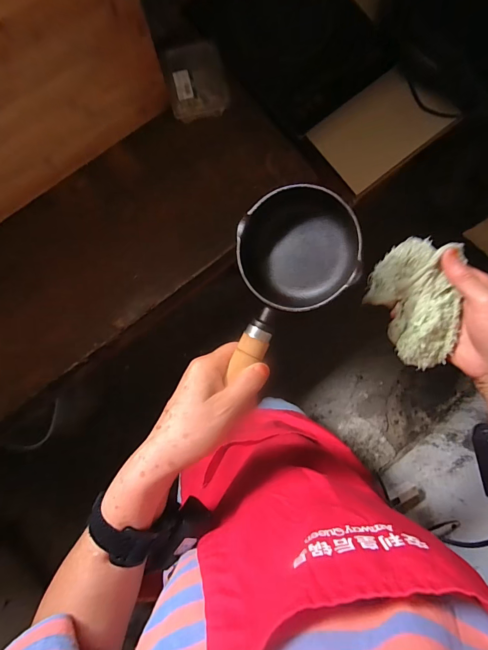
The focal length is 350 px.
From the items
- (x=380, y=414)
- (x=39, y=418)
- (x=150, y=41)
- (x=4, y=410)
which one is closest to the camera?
(x=150, y=41)

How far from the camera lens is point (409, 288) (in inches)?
13.81

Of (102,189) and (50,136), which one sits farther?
(102,189)

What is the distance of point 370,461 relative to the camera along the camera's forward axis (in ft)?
4.485

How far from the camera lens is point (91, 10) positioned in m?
0.484

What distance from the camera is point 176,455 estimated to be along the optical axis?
0.281 m

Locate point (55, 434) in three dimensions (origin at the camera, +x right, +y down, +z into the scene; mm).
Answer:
(-627, 364, 1152)

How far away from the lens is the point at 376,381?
55.33 inches

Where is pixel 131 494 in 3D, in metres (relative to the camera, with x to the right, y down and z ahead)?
(-0.093, 0.140, 0.286)

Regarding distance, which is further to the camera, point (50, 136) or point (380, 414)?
point (380, 414)

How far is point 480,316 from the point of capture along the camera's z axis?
315 millimetres

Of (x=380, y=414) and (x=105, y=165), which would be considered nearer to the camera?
(x=105, y=165)

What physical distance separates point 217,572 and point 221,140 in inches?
26.66

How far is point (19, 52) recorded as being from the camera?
0.474 meters

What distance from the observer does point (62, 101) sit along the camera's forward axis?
21.77 inches

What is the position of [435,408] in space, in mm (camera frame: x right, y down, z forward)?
(788, 346, 1430)

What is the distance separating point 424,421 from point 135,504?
4.687ft

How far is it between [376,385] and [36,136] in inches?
52.40

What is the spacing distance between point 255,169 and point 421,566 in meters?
0.654

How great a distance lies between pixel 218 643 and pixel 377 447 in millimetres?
1317

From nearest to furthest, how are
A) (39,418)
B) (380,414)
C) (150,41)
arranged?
(150,41) < (39,418) < (380,414)

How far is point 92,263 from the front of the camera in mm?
676

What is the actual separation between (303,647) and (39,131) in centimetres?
72.2
